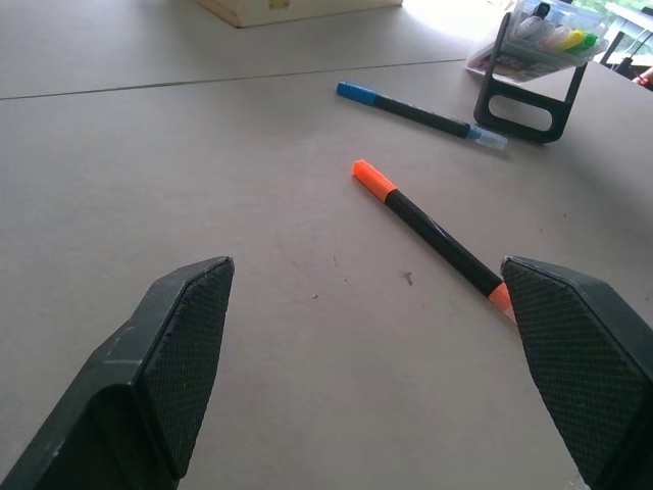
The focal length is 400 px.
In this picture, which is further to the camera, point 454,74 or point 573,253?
point 454,74

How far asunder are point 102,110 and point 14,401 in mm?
164

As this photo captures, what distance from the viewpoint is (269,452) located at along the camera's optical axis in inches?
4.81

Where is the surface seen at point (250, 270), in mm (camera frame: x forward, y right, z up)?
(172, -33, -10)

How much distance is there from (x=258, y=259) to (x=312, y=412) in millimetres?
69

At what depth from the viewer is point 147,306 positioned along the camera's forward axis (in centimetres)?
6.9

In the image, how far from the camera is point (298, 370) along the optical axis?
0.147 meters

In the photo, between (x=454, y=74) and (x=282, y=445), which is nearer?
(x=282, y=445)

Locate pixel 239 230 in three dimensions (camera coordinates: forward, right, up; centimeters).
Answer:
(18.5, -4.1, 0.8)

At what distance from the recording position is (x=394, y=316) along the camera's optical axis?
17.6 centimetres

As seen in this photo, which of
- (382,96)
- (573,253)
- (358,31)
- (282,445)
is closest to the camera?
(282,445)

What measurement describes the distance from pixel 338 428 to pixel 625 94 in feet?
1.797

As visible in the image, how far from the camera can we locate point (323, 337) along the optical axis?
0.525 ft

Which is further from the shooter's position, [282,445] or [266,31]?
[266,31]

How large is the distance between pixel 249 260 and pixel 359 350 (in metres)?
0.060

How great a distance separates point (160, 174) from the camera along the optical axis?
19.8 cm

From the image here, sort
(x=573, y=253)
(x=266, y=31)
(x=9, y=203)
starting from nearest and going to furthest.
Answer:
(x=9, y=203) < (x=573, y=253) < (x=266, y=31)

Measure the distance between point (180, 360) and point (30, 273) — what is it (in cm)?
11.5

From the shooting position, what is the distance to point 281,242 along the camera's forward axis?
0.614 feet

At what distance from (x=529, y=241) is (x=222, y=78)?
226 millimetres

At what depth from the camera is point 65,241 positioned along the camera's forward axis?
15.9 centimetres

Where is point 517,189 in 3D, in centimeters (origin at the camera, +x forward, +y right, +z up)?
(27.3, 12.9, 3.9)

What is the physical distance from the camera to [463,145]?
298 millimetres
